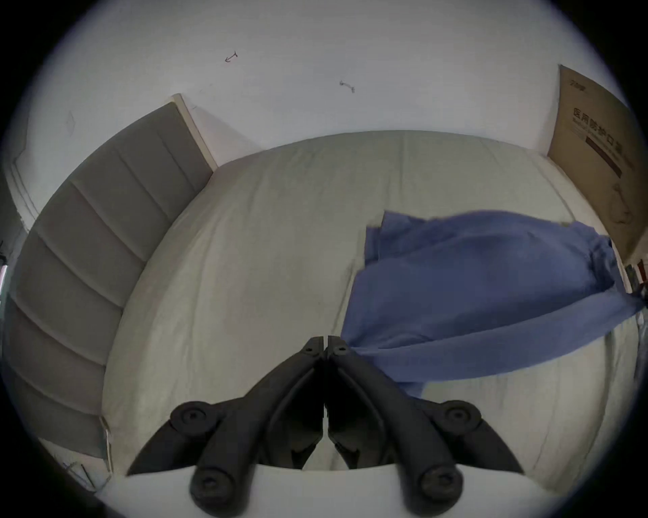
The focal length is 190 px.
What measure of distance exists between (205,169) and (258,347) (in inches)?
28.48

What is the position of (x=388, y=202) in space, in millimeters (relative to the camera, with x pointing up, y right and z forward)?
(93, 104, 294)

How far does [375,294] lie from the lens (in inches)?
7.69

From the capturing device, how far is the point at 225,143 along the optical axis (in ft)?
1.991

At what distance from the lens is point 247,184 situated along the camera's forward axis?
0.455 metres

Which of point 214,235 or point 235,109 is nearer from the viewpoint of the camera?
point 214,235

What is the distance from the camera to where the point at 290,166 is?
0.455 meters

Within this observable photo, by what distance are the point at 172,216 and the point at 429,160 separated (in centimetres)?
73.0

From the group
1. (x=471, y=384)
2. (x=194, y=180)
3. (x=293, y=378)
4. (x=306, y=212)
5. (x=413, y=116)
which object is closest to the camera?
(x=293, y=378)

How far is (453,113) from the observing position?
41.6cm

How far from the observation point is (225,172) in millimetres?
581

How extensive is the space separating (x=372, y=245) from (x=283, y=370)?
0.640 feet

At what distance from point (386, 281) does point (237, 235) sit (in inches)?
10.55

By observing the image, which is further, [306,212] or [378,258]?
[306,212]

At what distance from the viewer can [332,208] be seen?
12.23 inches

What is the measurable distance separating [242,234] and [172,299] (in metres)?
0.179

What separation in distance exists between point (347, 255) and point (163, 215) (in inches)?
22.32

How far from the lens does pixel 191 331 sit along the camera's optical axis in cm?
22.4

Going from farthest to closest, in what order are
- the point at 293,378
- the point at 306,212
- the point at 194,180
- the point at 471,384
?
the point at 194,180
the point at 306,212
the point at 471,384
the point at 293,378

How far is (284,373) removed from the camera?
0.071 metres

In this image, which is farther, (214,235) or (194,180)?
(194,180)

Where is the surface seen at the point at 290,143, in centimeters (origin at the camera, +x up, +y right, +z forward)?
(42.9, -12.3, 61.6)

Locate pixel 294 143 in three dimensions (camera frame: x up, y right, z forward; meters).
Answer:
(0.401, -0.103, 0.579)
